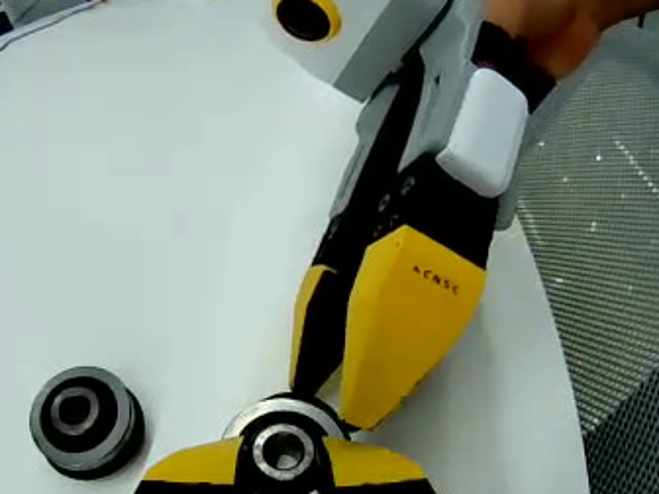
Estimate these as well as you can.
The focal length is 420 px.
Operator: checking depth order, pixel (x=410, y=249) or pixel (x=93, y=375) nearer the camera?
Robot: pixel (x=410, y=249)
Operator: Which one is farther, camera-wise: pixel (x=510, y=489) or pixel (x=16, y=345)?
Robot: pixel (x=16, y=345)
Operator: Distance of pixel (x=410, y=249) relative to pixel (x=132, y=459)? A rough figure will do.
Robot: 12 centimeters
Operator: Which is farther out, pixel (x=132, y=459) or pixel (x=410, y=416)?
Robot: pixel (x=410, y=416)
Operator: How far is pixel (x=189, y=410) from me, looking through this camera? A rough figure will do.
Robot: 14 centimeters
Operator: Straight-line distance, pixel (x=510, y=489) to pixel (x=93, y=375)? A rough figure will do.
Robot: 16 centimeters
